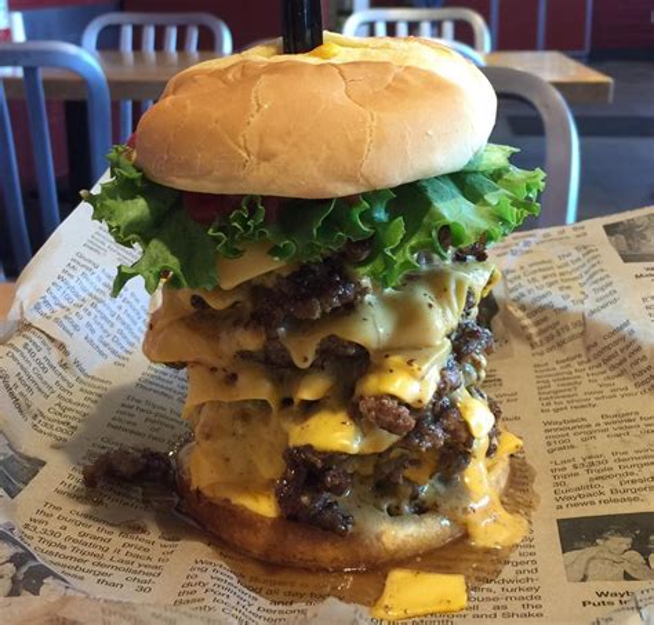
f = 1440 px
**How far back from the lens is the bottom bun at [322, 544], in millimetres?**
That's 468 millimetres.

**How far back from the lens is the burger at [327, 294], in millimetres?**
That's 450 millimetres.

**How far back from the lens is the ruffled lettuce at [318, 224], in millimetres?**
That's 431 millimetres.

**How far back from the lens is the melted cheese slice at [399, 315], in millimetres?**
That's 466 millimetres.

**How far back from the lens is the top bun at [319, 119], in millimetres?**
That's 436 millimetres.

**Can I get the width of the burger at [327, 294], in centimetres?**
Just about 12.3 centimetres.

